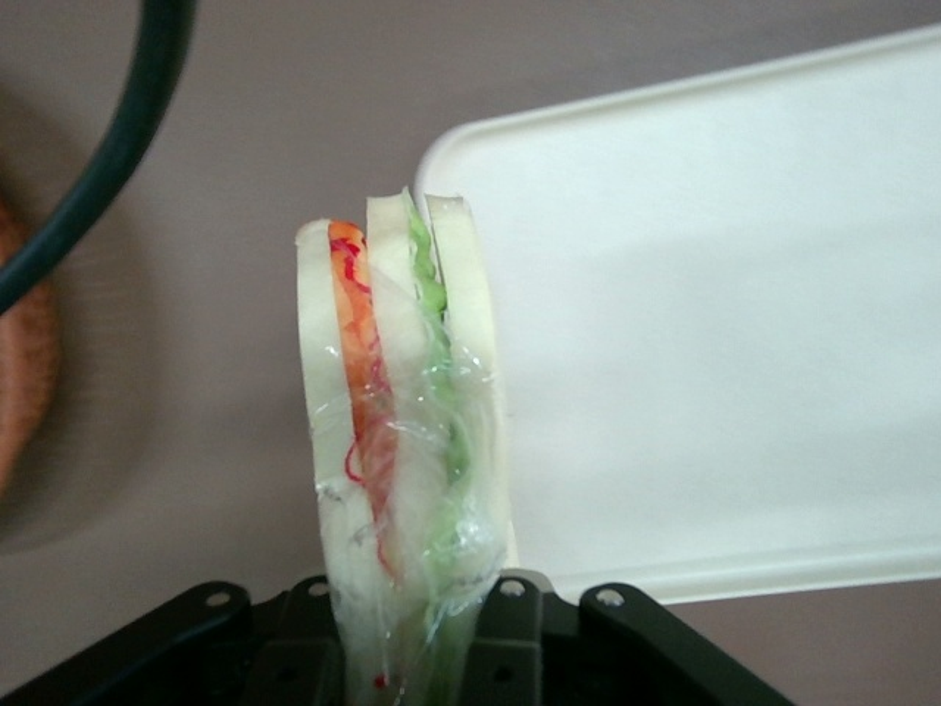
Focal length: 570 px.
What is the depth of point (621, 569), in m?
0.320
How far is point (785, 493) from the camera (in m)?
0.304
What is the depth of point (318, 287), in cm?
15.0
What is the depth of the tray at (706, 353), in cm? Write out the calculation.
Actual size ≈ 27.4 cm
Edge pixels: (675, 83), (726, 598)
Apparent size = sqrt((726 - 675)^2 + (598 - 83)^2) = 518 px
Distance from the camera = focal length * actual size / apparent size = 570 * 27.4 / 518 = 30.2 cm
